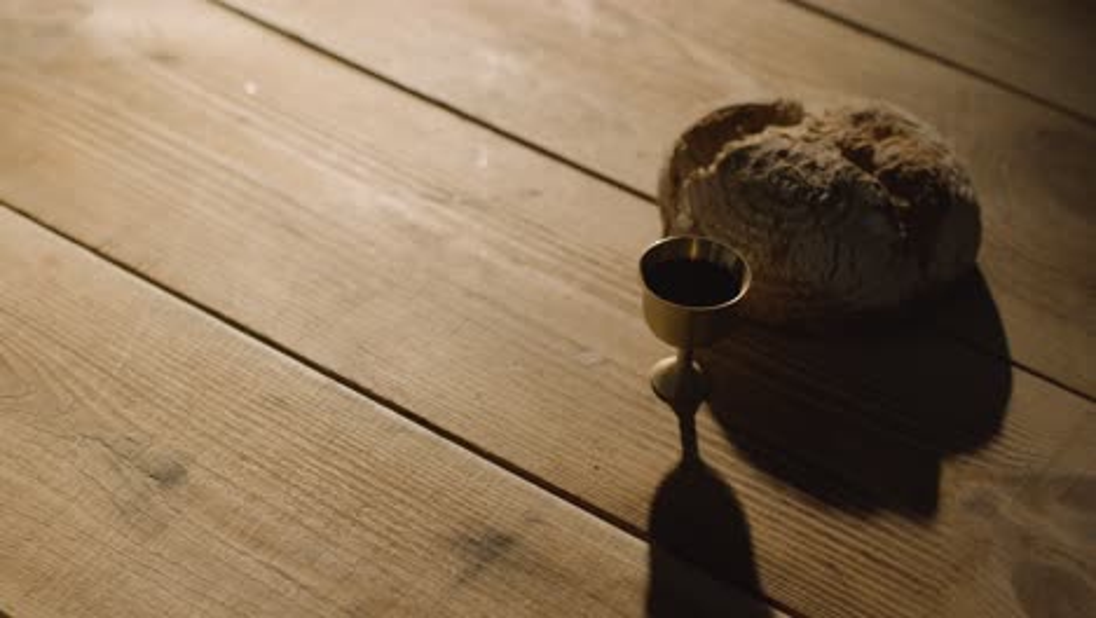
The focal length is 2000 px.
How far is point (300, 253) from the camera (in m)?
1.30
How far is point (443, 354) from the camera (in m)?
1.24
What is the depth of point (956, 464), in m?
1.19
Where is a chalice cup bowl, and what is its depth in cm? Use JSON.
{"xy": [689, 305], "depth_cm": 115.1}
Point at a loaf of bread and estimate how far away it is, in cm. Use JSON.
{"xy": [825, 207], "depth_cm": 120.0}
